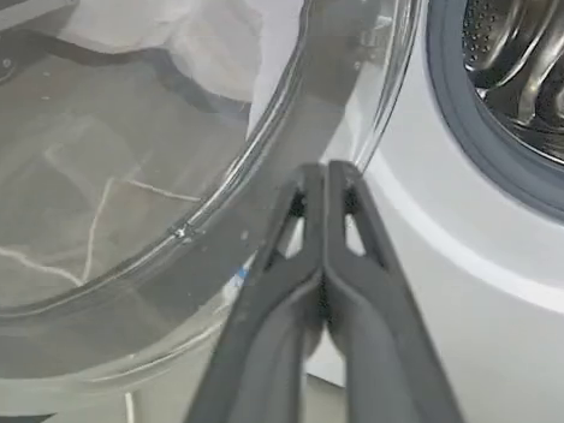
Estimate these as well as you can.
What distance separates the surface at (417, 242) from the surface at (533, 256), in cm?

Roughly 10.3 centimetres.

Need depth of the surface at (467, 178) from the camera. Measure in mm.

It's about 500 millimetres away.

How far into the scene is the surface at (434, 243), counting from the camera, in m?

The camera is 0.527 metres from the surface at (434, 243).

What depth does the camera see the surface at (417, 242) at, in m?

Around 0.529 metres.

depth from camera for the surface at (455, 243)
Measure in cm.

About 53.2 centimetres from the camera.

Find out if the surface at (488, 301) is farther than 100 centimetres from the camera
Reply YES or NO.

NO

